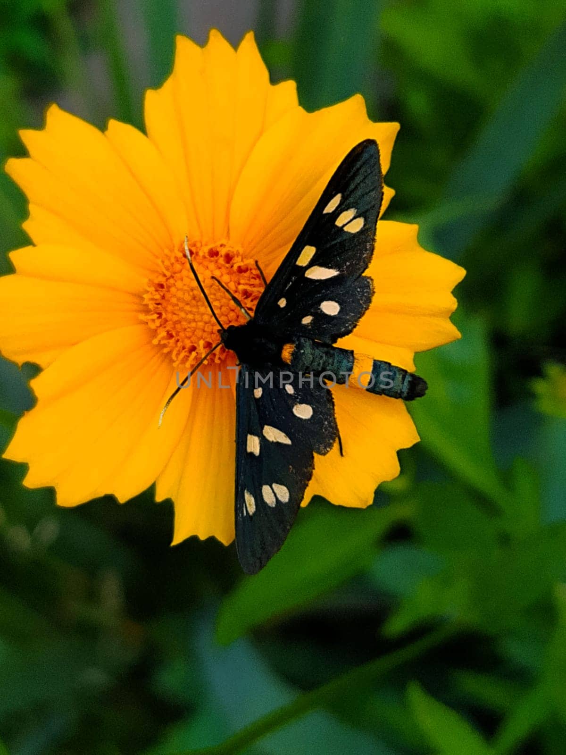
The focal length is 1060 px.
So how long's the black moth at (x=303, y=357)?
36 mm

Length of the yellow petal at (x=213, y=124) (longest side)?
17 mm

Is the yellow petal at (x=213, y=124) small enough across to fit a 20 mm opening? Return a boolean.
true

Let me know the depth of the black moth at (x=303, y=357).
89 mm

Let me know the depth of the yellow petal at (x=213, y=124).
89 mm

